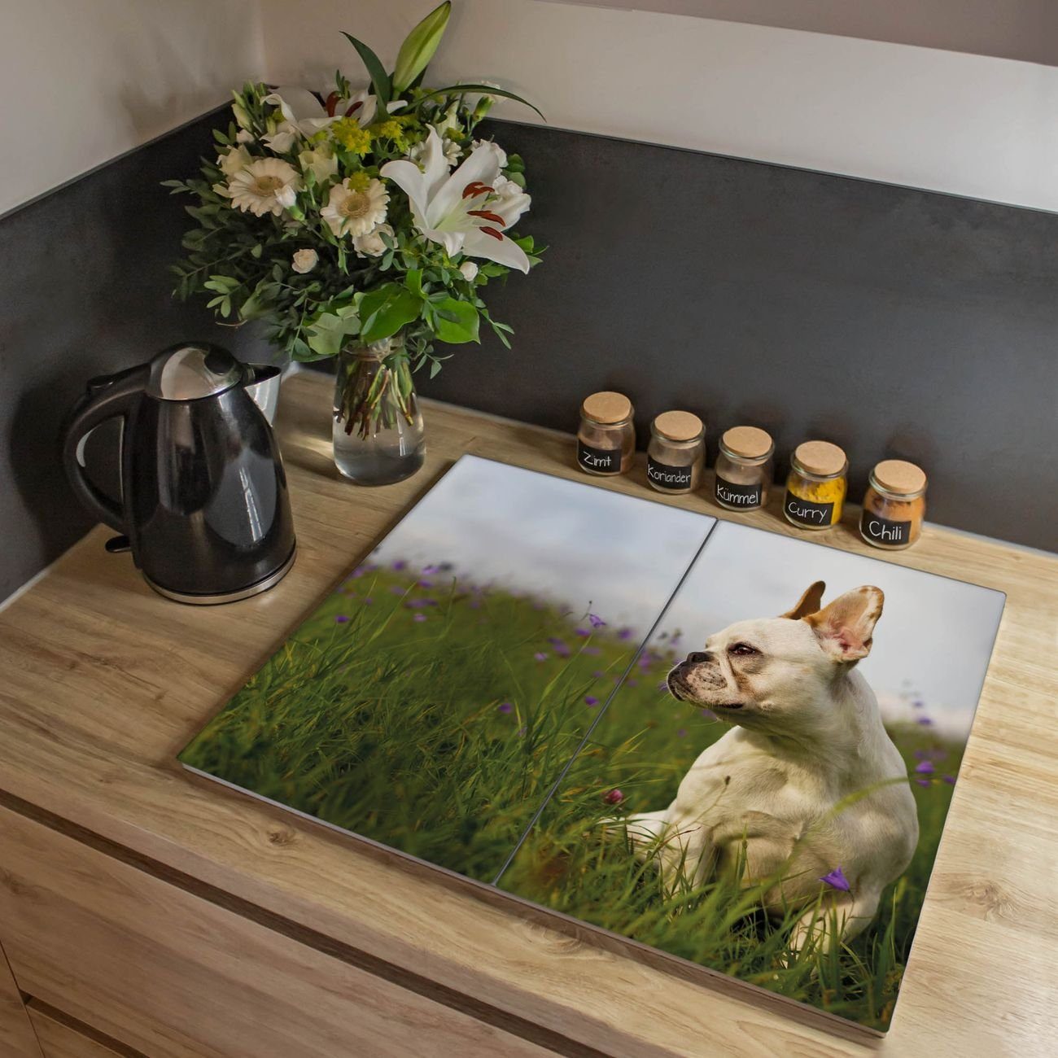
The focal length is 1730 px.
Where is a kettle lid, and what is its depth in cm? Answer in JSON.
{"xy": [193, 371], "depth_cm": 150.7}
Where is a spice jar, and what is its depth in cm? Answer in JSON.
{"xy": [894, 504], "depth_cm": 167.6}
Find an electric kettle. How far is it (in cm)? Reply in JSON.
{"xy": [190, 474], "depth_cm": 152.7}
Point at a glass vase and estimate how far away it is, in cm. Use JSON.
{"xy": [377, 415], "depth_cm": 173.0}
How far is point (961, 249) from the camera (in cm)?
158.6
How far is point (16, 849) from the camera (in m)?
1.547
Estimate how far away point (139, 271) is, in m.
1.700
